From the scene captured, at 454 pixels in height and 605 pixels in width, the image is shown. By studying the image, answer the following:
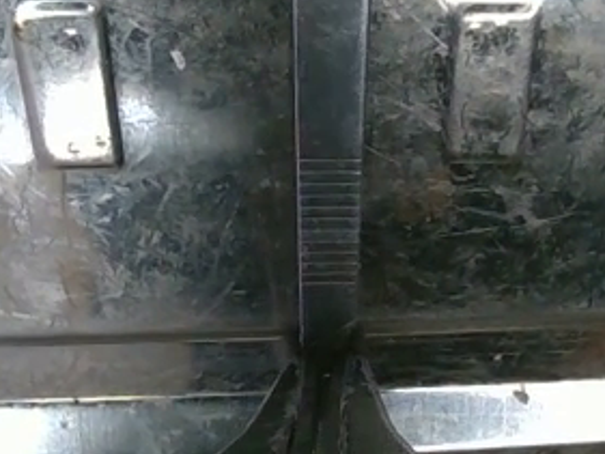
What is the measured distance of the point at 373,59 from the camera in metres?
0.12

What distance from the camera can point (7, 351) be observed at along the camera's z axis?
0.14 m

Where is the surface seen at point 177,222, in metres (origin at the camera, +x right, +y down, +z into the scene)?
(-0.019, -0.001, 0.131)

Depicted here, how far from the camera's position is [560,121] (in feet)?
0.41

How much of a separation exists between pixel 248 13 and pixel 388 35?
19 millimetres

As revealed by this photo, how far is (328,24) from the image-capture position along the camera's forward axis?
115mm

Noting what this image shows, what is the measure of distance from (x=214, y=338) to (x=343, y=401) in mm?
33

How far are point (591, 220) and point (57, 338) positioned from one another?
3.54 inches

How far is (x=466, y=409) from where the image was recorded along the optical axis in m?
0.15

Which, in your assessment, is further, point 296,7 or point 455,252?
point 455,252

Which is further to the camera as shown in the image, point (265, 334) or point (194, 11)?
point (265, 334)

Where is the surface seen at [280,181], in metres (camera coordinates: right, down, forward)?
(-0.003, -0.007, 0.128)

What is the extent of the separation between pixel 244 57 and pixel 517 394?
79 millimetres

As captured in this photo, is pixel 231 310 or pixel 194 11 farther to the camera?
pixel 231 310

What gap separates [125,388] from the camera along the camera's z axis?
149mm

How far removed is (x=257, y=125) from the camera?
0.403ft

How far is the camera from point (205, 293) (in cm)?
13.8

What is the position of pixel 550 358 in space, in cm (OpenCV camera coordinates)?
(4.4, 2.4, 14.7)

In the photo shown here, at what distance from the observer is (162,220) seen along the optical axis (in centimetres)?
13.1

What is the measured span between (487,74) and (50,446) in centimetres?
9.9
